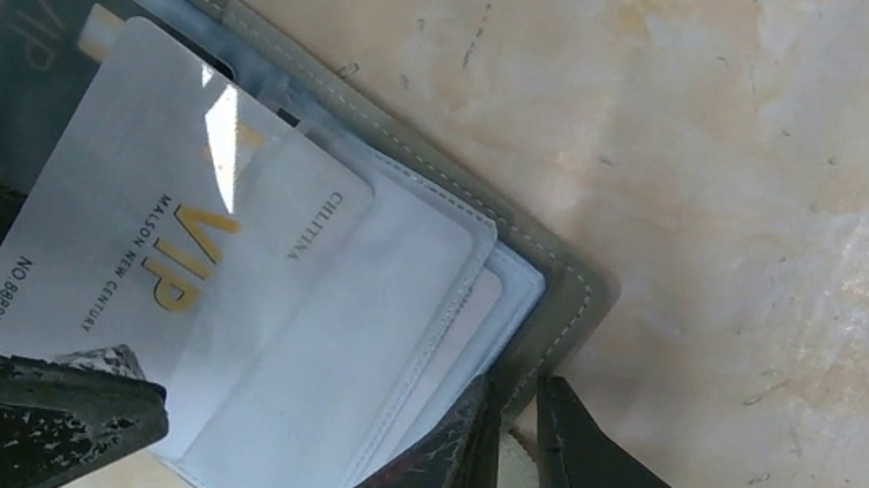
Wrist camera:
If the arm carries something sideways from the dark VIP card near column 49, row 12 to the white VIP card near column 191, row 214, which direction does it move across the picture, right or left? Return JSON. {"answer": "right"}
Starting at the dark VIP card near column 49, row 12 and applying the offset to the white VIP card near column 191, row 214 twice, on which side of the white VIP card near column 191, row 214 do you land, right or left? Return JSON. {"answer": "right"}
